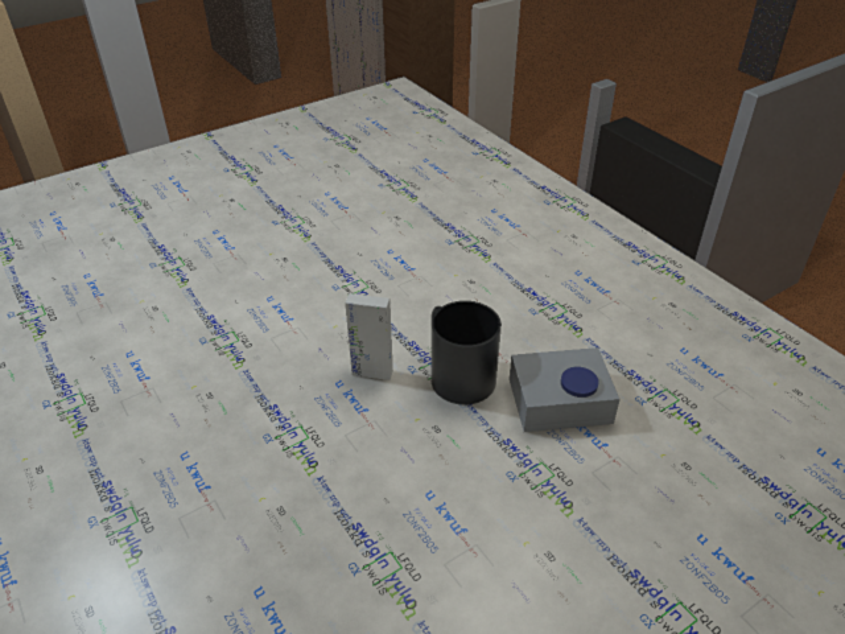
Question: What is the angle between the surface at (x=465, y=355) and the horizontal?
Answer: about 90°

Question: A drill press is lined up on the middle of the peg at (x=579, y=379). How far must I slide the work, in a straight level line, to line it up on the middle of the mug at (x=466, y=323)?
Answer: about 15.6 centimeters

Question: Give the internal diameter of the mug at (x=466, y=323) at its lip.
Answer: about 8.5 centimeters

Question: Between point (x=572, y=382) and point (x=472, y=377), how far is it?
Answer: about 12.9 centimeters

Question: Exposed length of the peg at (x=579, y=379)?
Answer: about 0.8 centimeters

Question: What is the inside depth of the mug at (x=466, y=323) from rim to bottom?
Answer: about 10.4 centimeters

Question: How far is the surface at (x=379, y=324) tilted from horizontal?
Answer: about 90°

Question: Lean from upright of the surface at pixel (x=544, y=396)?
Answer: about 90°

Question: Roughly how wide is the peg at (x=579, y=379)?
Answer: about 4.8 centimeters

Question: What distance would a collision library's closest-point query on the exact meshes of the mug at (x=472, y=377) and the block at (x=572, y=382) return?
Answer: about 1.8 centimeters

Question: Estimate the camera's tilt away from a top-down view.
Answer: about 49°

